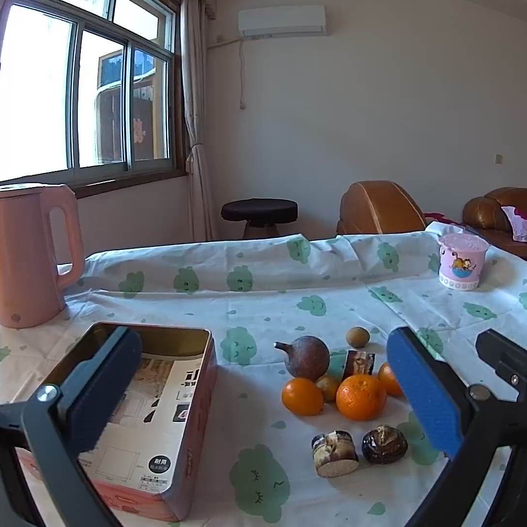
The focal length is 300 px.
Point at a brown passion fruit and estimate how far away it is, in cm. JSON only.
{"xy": [306, 357], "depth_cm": 26.9}
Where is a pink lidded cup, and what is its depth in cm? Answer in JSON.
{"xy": [461, 259], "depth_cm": 43.7}
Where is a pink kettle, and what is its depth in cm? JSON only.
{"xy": [28, 252], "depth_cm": 34.7}
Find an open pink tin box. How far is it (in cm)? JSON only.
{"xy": [155, 407], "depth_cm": 24.1}
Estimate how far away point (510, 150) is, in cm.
204.6
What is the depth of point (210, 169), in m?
2.652
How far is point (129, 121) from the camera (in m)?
1.685
